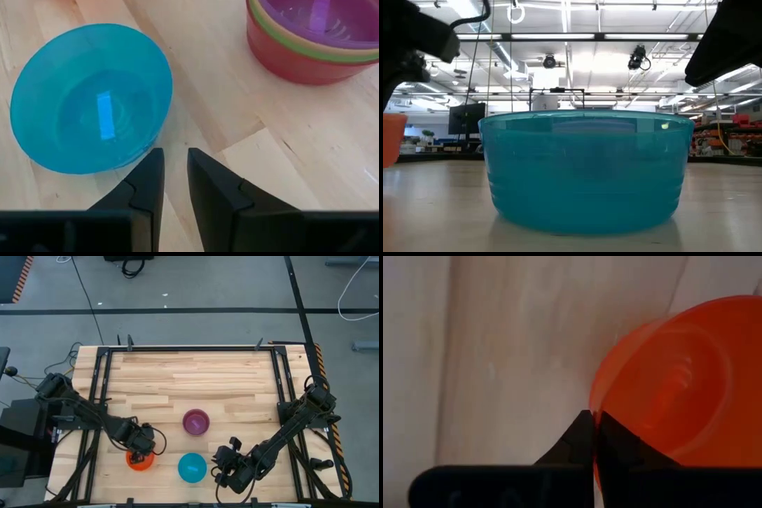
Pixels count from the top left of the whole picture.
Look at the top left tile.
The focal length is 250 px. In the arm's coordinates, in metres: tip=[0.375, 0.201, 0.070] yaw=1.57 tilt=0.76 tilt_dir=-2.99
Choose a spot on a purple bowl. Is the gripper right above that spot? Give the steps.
Purple bowl: at (324, 9)
Going straight down, the gripper lands at: (185, 183)
Gap right in the image ≈ 0.130 m
Gap up in the image ≈ 0.148 m
Image right, in the arm's axes = (cos(yaw), sin(yaw)) = (cos(1.57), sin(1.57)) = (0.001, 1.000)
Image up, in the arm's axes = (-sin(yaw), cos(yaw)) = (-1.000, 0.001)
Move = gap right * image right + gap up * image up = 0.130 * (0.001, 1.000) + 0.148 * (-1.000, 0.001) = (-0.148, 0.130) m
New position = tip + move = (0.375, 0.201) + (-0.148, 0.130) = (0.227, 0.331) m
Distance to move = sqrt((-0.148)^2 + 0.130^2) = 0.197 m
Lined up (within 0.02 m)? 0.197 >= 0.02, so no
